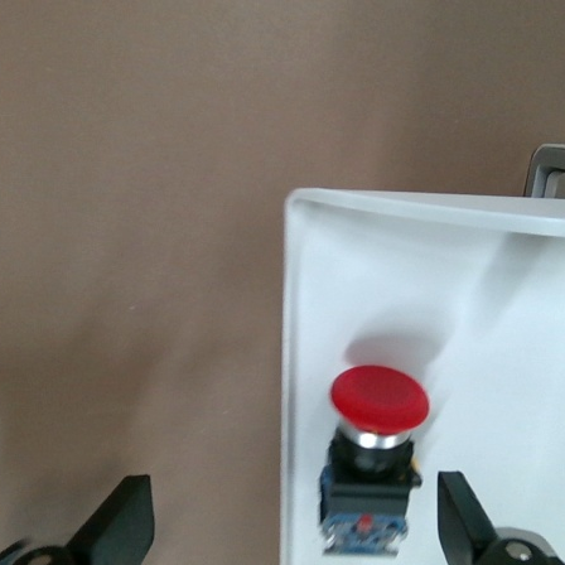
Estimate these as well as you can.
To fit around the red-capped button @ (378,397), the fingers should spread 36 mm.
